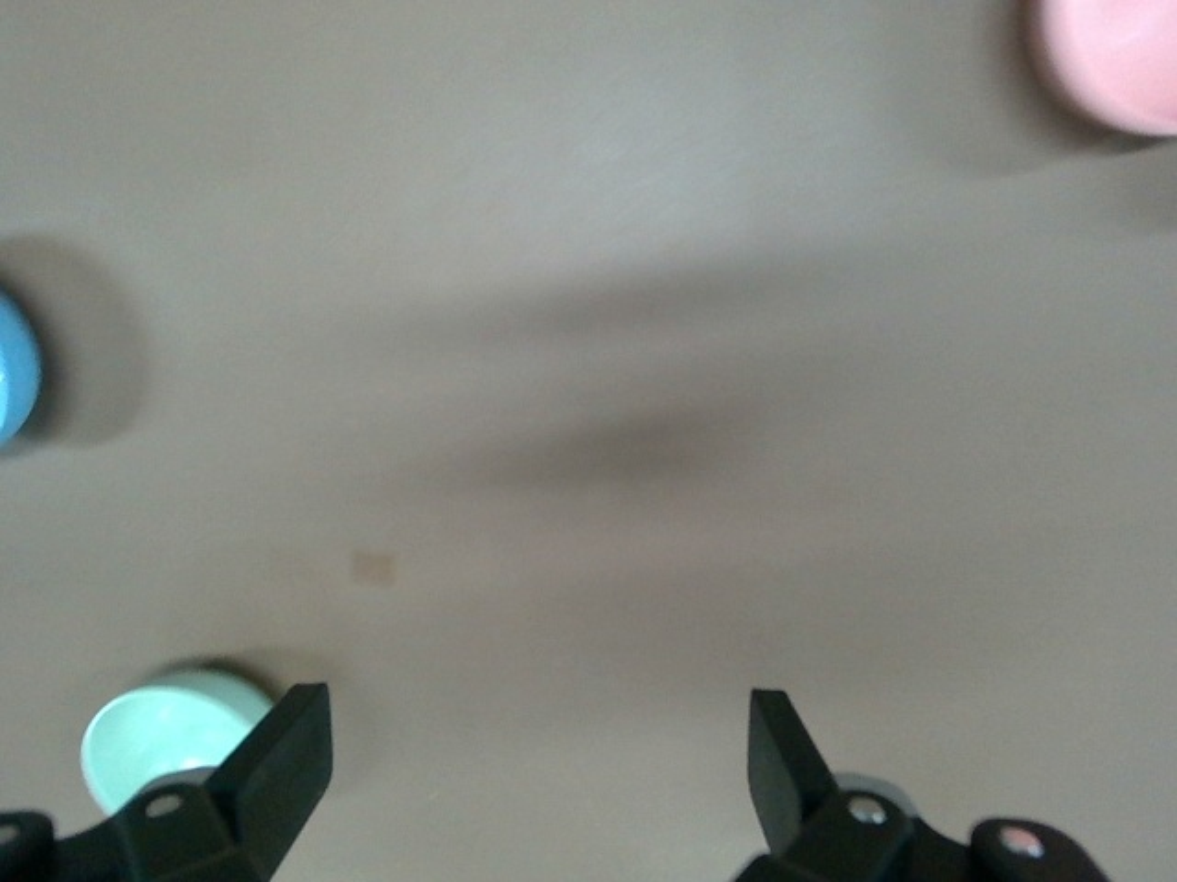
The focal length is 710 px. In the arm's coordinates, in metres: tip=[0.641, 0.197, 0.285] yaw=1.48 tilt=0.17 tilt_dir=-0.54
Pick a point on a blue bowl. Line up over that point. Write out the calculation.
Blue bowl: pixel (19, 344)
Where the gripper would land: (605, 415)
Error right in the image ≈ -0.354 m
Error up in the image ≈ 0.049 m
Image right, in the arm's axes = (cos(yaw), sin(yaw)) = (cos(1.48), sin(1.48)) = (0.091, 0.996)
Image up, in the arm's axes = (-sin(yaw), cos(yaw)) = (-0.996, 0.091)
Move = error right × image right + error up × image up = -0.354 × (0.091, 0.996) + 0.049 × (-0.996, 0.091) = (-0.081, -0.348) m
New position = tip + move = (0.641, 0.197) + (-0.081, -0.348) = (0.560, -0.151) m
Distance to move = √((-0.081)² + (-0.348)²) = 0.357 m
Lined up before moving (within 0.02 m)? 0.357 ≥ 0.02, so no
